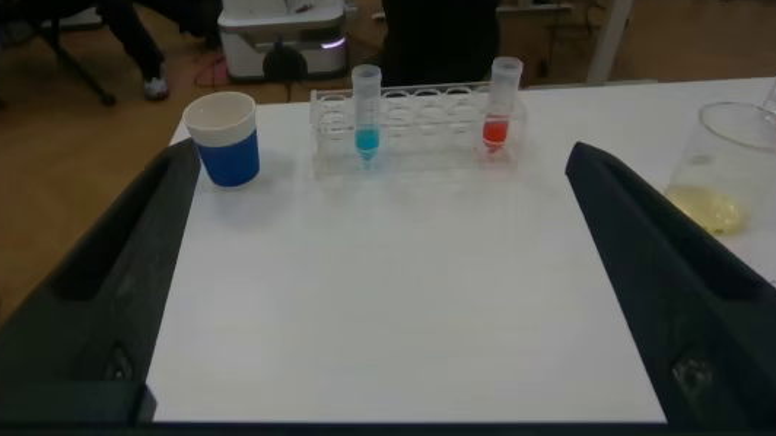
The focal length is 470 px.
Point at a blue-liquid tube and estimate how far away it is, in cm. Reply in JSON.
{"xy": [365, 75], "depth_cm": 50.0}
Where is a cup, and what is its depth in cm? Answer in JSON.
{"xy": [219, 117], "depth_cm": 52.9}
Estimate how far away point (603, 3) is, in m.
2.803
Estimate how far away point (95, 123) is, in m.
2.048
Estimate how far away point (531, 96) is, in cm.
67.2
